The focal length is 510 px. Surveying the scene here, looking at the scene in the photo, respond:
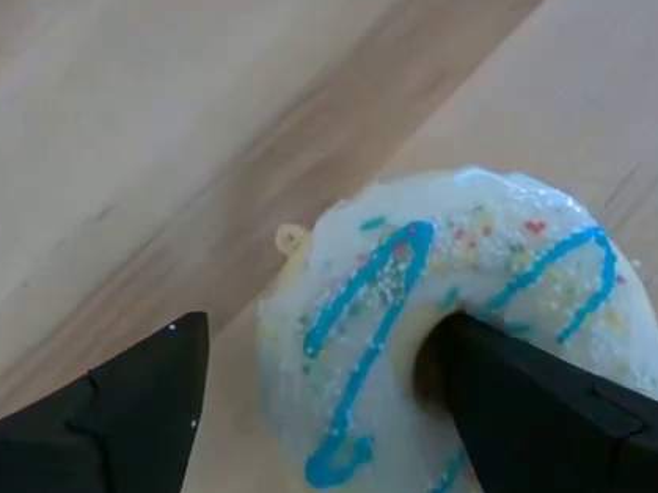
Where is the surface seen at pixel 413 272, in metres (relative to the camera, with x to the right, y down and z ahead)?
(0.014, 0.005, 0.090)

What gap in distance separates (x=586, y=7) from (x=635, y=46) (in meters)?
0.015

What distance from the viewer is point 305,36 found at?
124 mm

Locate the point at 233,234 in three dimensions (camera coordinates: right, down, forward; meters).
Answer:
(-0.023, -0.003, 0.118)

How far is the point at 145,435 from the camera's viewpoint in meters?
0.069

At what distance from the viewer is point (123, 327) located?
114mm

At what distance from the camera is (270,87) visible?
12.2 cm

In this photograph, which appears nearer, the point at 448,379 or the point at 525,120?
the point at 448,379

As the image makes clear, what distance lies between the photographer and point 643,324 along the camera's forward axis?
9.5 centimetres

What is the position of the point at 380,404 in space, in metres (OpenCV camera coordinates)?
(0.009, 0.028, 0.091)

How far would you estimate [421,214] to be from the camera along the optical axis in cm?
9.2

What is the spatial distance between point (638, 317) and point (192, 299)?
0.089 meters

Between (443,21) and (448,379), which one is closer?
(448,379)

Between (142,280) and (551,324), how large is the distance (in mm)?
86

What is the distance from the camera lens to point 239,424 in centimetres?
11.5

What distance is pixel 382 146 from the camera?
0.404 ft

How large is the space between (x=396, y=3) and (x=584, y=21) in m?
0.046

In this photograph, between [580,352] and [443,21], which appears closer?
[580,352]

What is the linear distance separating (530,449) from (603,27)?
10.6 centimetres

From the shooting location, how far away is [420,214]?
92mm
